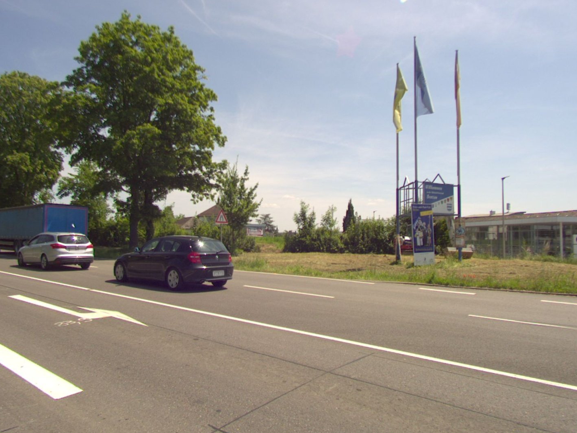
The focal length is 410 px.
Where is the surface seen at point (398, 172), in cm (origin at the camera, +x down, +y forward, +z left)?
(-246, 2429, -643)

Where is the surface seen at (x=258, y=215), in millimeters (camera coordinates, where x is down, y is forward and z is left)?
(-66, 28340, 2148)

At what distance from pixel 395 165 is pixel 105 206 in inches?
1289

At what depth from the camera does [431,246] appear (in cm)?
2107

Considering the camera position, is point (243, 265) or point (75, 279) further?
point (75, 279)

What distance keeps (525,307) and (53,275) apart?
13.9m

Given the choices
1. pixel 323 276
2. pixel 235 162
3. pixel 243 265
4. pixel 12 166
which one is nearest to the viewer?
pixel 243 265

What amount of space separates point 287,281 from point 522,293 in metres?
6.64

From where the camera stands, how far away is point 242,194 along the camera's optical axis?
29.1 m

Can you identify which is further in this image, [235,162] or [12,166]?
[12,166]

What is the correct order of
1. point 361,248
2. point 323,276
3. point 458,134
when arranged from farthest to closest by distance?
point 361,248
point 458,134
point 323,276

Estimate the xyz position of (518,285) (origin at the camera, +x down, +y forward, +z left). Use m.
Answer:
(2.00, 12.56, -6.83)

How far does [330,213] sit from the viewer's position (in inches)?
1490

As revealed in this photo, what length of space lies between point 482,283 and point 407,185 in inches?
394

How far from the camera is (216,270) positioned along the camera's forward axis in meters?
9.59

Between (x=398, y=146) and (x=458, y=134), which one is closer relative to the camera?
(x=458, y=134)

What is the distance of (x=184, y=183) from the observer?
97.4 feet

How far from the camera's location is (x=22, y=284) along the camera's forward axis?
10.6 m

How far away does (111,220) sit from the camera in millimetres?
44016

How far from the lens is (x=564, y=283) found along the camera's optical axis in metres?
12.7

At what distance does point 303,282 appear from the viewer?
12.8 meters

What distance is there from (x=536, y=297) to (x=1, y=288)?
13544 millimetres

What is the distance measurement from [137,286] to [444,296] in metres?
8.02
